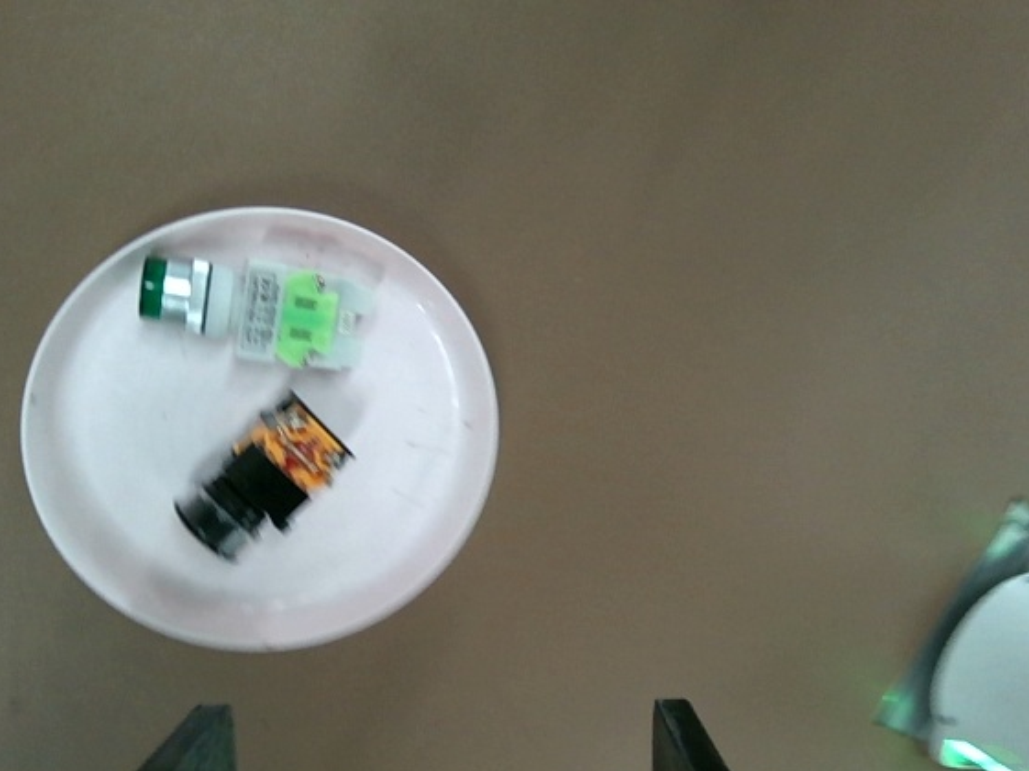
Horizontally in the photo, is the path from the pink plate near (441,513) to the orange switch near (265,474) to the right or to the left? Answer: left
Is the pink plate near (441,513) less broad than 80 millimetres? (yes/no) Answer: no
